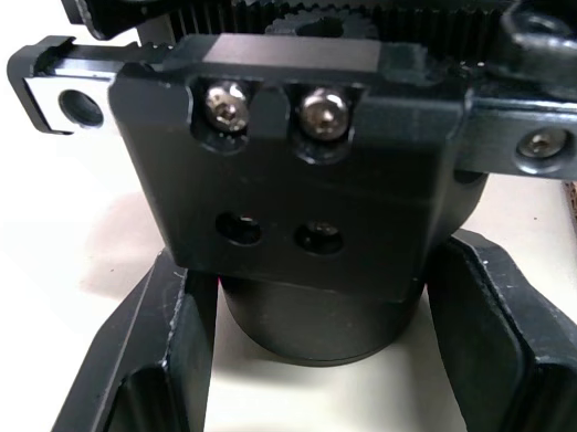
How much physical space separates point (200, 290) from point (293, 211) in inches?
1.07

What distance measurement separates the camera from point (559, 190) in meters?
0.119

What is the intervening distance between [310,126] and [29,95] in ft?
0.137

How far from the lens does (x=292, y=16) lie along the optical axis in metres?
0.064

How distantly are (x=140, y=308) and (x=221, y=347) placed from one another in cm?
3.3

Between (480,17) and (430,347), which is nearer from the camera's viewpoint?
(480,17)

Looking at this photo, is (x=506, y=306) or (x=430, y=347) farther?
(x=430, y=347)

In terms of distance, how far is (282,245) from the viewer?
0.187ft

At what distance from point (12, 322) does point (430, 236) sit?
0.298 ft

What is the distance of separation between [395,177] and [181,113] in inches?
0.99

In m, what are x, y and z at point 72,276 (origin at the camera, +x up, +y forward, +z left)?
(-0.014, 0.103, 0.051)

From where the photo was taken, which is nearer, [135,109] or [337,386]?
[135,109]

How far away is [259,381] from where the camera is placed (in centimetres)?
8.8

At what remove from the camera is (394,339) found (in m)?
0.092

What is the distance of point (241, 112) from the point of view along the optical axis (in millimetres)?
50

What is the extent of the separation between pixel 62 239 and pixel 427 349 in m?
0.091

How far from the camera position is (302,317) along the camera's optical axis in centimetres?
7.4

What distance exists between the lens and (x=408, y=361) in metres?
0.091

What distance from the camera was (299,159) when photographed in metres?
0.050

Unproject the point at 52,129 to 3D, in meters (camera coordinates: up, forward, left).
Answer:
(0.013, 0.066, 0.036)

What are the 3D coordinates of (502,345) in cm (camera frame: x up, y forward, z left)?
(-1.8, 6.2, -3.0)
